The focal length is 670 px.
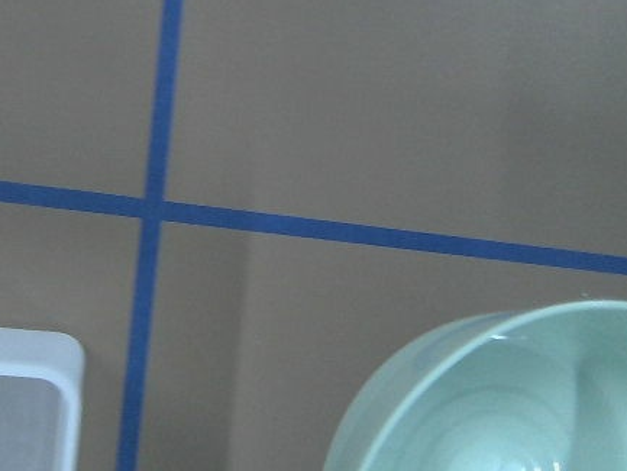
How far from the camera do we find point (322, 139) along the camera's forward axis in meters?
0.351

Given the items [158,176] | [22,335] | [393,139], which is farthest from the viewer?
[393,139]

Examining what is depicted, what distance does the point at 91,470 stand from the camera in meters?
0.335

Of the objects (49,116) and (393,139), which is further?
(393,139)

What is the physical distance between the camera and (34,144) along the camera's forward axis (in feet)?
1.047

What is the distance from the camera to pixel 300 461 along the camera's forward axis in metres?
0.359

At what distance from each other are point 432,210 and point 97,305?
18.1 cm

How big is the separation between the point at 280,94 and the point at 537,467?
0.687 ft

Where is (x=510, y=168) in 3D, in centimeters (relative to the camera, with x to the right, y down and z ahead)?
(10.8, -3.7, 37.5)

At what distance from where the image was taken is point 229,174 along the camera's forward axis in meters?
0.341

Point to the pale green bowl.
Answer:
[545, 425]

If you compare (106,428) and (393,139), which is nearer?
(106,428)

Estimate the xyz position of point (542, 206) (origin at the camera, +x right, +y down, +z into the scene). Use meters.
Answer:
(0.127, -0.016, 0.381)

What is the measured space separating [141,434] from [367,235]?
0.502 feet

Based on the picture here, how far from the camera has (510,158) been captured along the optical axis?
14.75 inches

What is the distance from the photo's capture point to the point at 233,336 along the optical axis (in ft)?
1.138

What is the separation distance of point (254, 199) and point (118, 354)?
0.338 feet

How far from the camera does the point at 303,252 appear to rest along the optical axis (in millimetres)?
352
